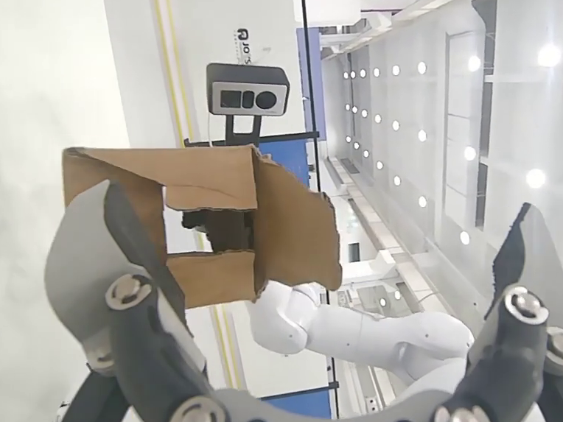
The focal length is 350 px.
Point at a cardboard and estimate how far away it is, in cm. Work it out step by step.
Position in the image: (269, 227)
Endpoints: (201, 148), (203, 305)
Span in the image = √((203 - 201)² + (305 - 148)²) = 157 px
True span ≈ 7.7 cm
Depth = focal length · true span / span in the image = 350 · 7.7 / 157 = 17.2 cm
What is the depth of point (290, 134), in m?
3.16
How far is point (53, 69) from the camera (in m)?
0.45
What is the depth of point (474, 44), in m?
5.67
